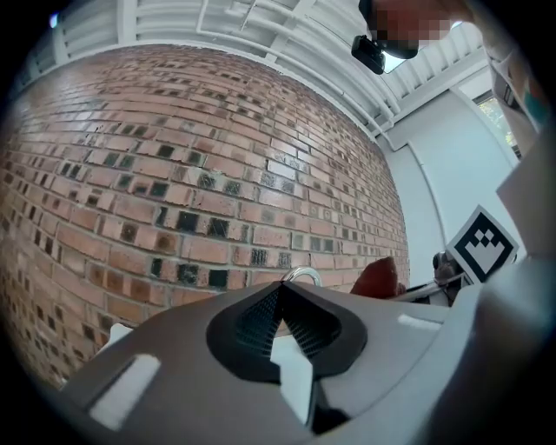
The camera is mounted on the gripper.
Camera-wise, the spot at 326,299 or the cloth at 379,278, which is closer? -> The spot at 326,299
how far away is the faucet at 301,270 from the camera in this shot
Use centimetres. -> ~29.0 centimetres
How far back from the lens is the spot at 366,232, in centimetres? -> ~62.3 centimetres
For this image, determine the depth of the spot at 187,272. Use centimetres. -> ~25.6 centimetres
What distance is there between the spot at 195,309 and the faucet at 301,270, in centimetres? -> ~26.0 centimetres
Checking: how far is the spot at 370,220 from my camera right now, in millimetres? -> ~677 millimetres
